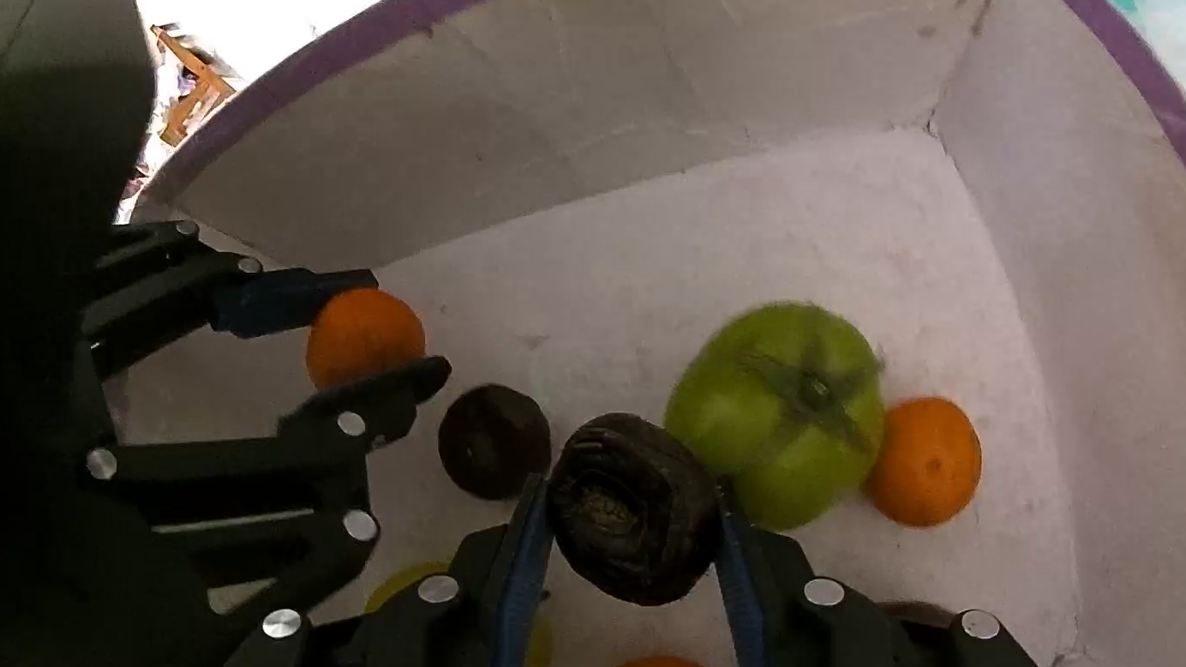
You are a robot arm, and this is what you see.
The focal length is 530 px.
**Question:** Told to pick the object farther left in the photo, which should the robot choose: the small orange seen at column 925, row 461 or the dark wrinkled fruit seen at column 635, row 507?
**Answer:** the dark wrinkled fruit

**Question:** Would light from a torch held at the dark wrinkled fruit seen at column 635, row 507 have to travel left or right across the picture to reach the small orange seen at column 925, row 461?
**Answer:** right

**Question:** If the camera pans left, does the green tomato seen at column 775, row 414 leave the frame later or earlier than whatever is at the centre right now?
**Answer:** earlier

